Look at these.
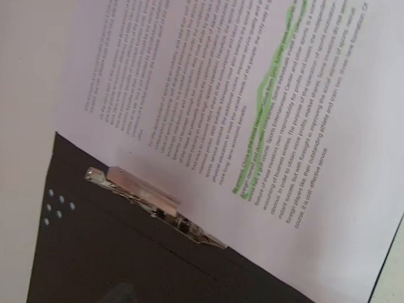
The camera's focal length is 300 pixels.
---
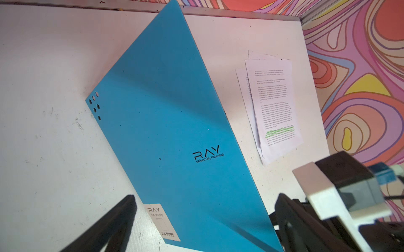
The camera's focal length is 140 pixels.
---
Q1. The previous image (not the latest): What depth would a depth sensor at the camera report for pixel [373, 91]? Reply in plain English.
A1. Pixel [373, 91] sits 0.164 m from the camera.

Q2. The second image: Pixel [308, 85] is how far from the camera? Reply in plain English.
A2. Pixel [308, 85] is at a depth of 0.579 m.

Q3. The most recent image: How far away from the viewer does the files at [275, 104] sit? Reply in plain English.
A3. The distance between the lens and the files at [275, 104] is 0.487 m.

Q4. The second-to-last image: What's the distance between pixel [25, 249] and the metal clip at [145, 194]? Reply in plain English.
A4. Taking depth into account, pixel [25, 249] and the metal clip at [145, 194] are 0.189 m apart.

